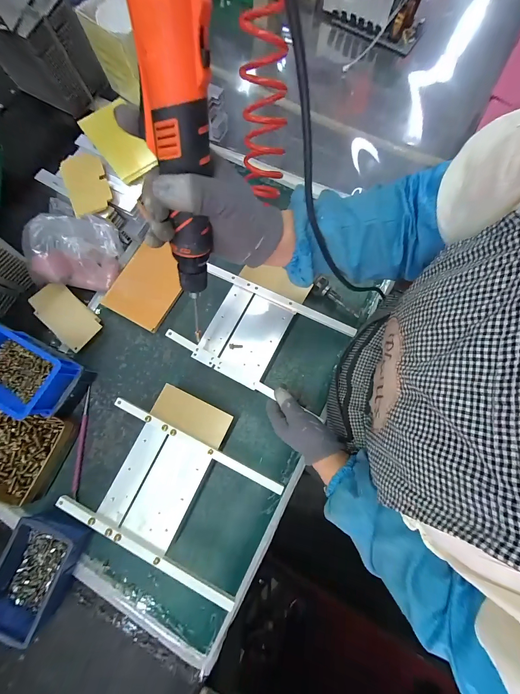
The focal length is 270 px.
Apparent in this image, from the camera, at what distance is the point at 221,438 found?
16.32 inches

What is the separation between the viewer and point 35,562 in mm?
435

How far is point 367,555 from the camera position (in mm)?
303

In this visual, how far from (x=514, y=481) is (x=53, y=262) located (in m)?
0.669

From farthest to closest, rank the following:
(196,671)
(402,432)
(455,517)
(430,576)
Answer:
(196,671) → (430,576) → (402,432) → (455,517)

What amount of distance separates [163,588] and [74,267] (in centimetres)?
58.0

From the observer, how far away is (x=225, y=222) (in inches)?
9.00

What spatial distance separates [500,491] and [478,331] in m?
0.098

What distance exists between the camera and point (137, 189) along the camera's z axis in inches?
19.52

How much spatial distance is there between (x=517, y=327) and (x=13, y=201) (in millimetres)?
876

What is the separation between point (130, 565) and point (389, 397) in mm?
498

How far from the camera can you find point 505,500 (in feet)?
0.495

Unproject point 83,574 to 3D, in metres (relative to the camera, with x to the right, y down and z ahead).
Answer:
(-0.288, 0.371, 0.439)

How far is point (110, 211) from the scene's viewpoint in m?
0.489

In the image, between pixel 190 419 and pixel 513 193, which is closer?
pixel 513 193

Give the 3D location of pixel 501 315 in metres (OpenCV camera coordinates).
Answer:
(0.155, -0.020, 0.171)

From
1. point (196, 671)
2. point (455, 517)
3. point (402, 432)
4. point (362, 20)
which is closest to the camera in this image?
point (455, 517)

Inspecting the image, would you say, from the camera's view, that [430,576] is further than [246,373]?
No

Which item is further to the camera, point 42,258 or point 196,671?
point 42,258

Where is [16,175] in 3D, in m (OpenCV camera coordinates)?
(-0.542, -0.379, 0.597)

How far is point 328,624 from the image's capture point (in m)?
0.773

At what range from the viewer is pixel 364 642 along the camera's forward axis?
746mm

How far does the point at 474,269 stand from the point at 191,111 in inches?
9.01
